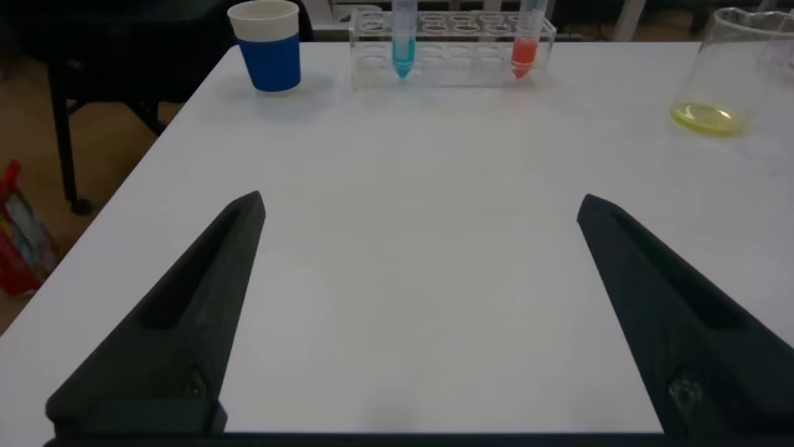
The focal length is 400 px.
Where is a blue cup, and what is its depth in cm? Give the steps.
Pixel: (268, 49)
Edge pixels: (240, 47), (298, 46)
Size in pixels = sqrt((298 - 240)**2 + (47 - 46)**2) = 58 px
True size ~ 6.2 cm
Distance from the camera = focal length * true size / size in pixels = 400 * 6.2 / 58 = 42.8 cm
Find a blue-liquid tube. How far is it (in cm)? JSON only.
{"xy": [406, 51], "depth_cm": 47.2}
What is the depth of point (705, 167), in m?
0.382
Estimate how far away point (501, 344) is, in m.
0.247
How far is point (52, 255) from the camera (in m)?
1.190
